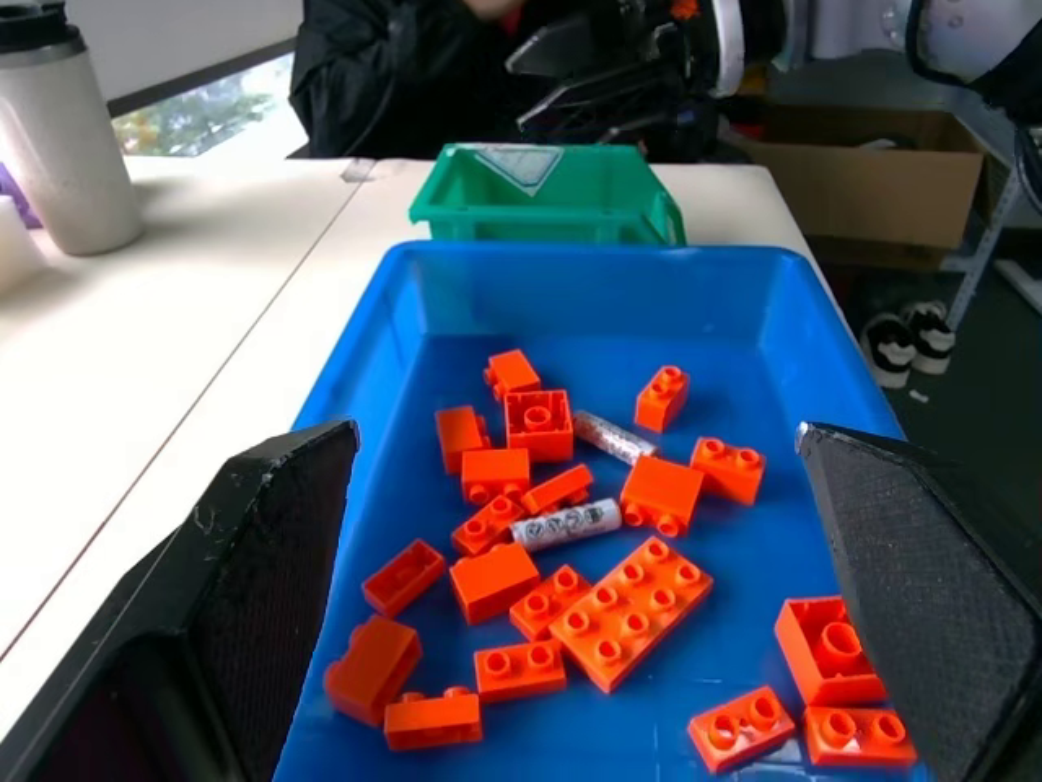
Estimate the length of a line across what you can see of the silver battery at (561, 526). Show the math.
True size: about 4.4 cm
Edge pixels: (515, 539), (618, 511)
Size in the image = sqrt((618 - 515)^2 + (539 - 511)^2) = 107 px
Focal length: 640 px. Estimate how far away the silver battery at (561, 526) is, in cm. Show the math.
Distance from the camera = focal length * true size / size in the image = 640 * 4.4 / 107 = 26.3 cm
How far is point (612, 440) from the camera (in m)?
0.296
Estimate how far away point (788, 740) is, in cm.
20.3
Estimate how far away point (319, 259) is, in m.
0.482
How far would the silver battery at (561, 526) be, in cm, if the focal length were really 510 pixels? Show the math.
Distance from the camera = focal length * true size / size in the image = 510 * 4.4 / 107 = 21.0 cm
